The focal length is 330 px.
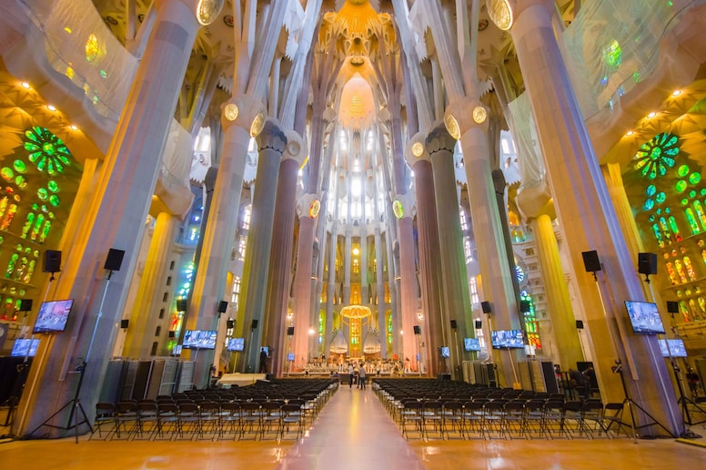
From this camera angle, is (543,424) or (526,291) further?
(526,291)

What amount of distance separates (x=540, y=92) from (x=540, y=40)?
2.01 metres

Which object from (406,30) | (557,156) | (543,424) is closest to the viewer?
(543,424)

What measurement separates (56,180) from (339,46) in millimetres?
32318

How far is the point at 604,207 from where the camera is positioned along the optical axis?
8.74 metres

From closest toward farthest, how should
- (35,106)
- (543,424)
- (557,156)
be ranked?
(543,424) < (557,156) < (35,106)

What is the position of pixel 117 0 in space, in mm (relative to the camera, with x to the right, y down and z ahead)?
(-13196, -13171, 18543)

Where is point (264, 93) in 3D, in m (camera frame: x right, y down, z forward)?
(-5.48, -8.78, 20.41)

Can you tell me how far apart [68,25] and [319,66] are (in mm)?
28235

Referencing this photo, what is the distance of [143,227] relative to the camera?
911cm

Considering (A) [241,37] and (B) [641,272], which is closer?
(B) [641,272]

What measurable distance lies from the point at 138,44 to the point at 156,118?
9666 millimetres

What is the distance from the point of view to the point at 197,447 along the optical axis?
18.9 ft

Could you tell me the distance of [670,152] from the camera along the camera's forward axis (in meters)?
15.5

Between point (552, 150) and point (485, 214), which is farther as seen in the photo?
point (485, 214)

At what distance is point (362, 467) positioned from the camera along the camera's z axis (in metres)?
4.57

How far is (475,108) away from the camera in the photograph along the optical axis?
16.5 meters

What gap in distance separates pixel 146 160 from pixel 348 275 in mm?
37166

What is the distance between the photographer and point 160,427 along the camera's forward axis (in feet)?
22.7

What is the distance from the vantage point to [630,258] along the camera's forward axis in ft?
27.6

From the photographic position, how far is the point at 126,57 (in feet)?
49.4

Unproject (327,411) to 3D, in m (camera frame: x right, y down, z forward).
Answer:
(-0.82, 5.64, 10.67)

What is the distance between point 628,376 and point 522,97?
51.1ft
